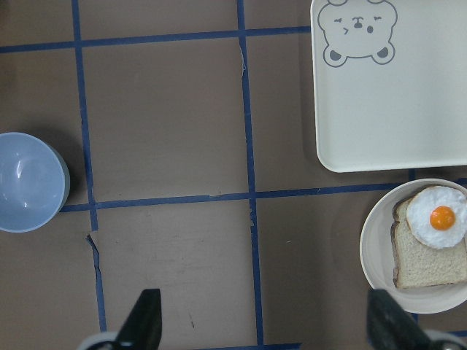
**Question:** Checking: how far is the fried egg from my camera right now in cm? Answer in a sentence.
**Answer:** It's 47.8 centimeters away.

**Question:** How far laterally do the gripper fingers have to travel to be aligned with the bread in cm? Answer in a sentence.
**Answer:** It's 25.7 centimeters to the right.

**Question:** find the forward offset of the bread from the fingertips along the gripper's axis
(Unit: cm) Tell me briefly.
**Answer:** About 32.4 centimeters.

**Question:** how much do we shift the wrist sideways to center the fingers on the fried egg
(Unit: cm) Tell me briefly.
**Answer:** Roughly 27.0 centimeters to the right for the fried egg.

